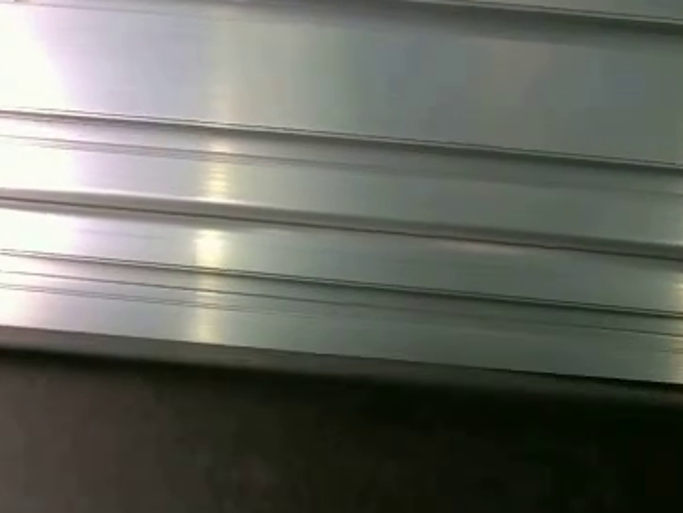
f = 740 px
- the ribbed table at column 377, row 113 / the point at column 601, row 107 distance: 6 cm.
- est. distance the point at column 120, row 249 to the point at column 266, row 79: 7 cm.
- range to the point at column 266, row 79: 22 cm.
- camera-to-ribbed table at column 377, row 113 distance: 21 cm.
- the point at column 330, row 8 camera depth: 21 cm.
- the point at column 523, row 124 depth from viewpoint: 21 cm.
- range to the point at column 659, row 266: 22 cm.
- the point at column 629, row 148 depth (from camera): 21 cm.
